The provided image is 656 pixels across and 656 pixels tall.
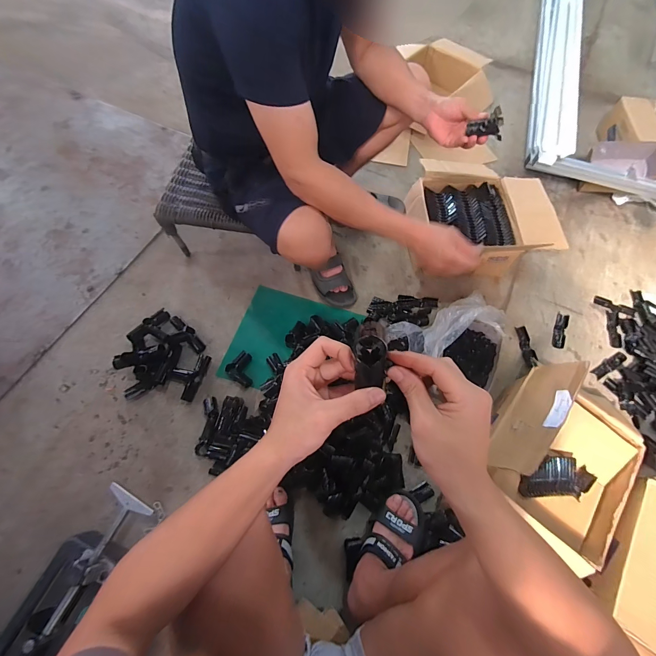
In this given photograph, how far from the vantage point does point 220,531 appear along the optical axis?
314mm

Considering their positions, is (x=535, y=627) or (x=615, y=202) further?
(x=615, y=202)

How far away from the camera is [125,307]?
977 millimetres

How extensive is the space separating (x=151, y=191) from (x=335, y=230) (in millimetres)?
706

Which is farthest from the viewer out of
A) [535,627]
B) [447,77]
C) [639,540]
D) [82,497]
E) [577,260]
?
[447,77]

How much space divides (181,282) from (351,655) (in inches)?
38.94

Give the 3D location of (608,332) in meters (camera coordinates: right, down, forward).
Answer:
(0.879, 0.014, 1.000)

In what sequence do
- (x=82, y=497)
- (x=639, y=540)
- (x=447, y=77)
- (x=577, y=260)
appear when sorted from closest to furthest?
(x=639, y=540) → (x=82, y=497) → (x=577, y=260) → (x=447, y=77)

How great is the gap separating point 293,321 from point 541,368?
678mm

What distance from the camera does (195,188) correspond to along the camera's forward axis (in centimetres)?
99.5

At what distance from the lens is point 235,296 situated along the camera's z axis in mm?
1020

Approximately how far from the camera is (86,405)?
847mm

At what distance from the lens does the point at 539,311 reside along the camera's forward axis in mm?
1033

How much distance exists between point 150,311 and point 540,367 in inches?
43.24

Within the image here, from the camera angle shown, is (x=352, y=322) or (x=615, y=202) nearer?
(x=352, y=322)

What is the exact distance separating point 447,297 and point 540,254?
1.317 feet

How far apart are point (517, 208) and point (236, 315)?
3.149 ft

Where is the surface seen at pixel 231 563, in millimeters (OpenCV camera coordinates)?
(-111, 270, 367)

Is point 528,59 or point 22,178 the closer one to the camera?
point 22,178

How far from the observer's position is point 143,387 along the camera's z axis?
85.8cm

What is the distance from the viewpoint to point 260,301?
100.8cm

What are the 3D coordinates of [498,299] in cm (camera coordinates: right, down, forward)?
(55.0, -9.2, 103.3)

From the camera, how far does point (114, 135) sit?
50.29 inches
